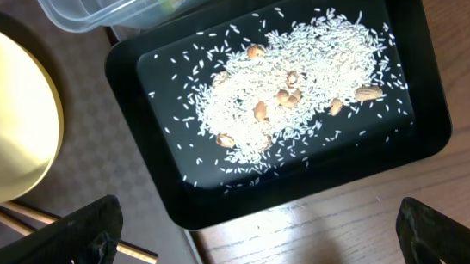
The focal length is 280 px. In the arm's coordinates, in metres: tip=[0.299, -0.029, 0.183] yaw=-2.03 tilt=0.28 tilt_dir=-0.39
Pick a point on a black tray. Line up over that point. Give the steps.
Black tray: pixel (228, 196)
Going straight down, the gripper lands at: (260, 125)
Offset right in the image ~ -0.033 m
Offset up in the image ~ -0.078 m
Image right, in the arm's axes = (cos(yaw), sin(yaw)) = (cos(-2.03), sin(-2.03)) = (-0.443, -0.896)
Image up, in the arm's axes = (-sin(yaw), cos(yaw)) = (0.896, -0.443)
Move = offset right * image right + offset up * image up = -0.033 * (-0.443, -0.896) + (-0.078) * (0.896, -0.443) = (-0.055, 0.064) m
New position = tip + move = (0.299, -0.029) + (-0.055, 0.064) = (0.244, 0.035) m
Length of the move = sqrt((-0.055)**2 + 0.064**2) = 0.084 m
Lined up before moving (within 0.02 m)? 0.084 >= 0.02, so no
